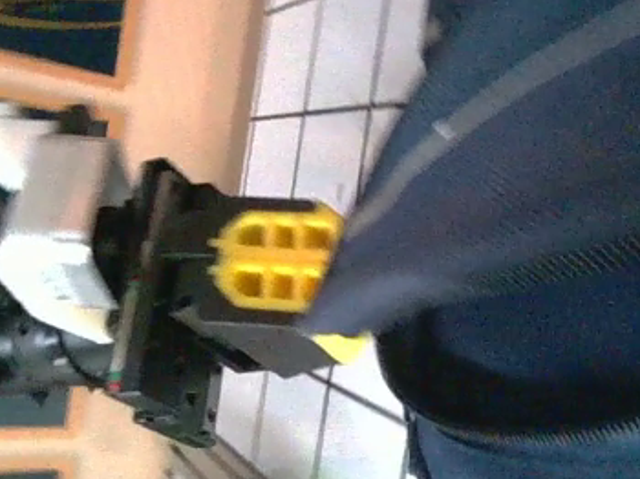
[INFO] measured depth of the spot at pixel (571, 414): 16.4 cm
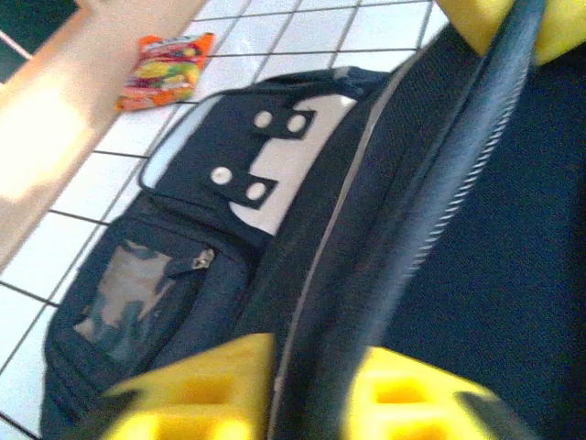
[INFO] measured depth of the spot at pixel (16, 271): 42.0 cm
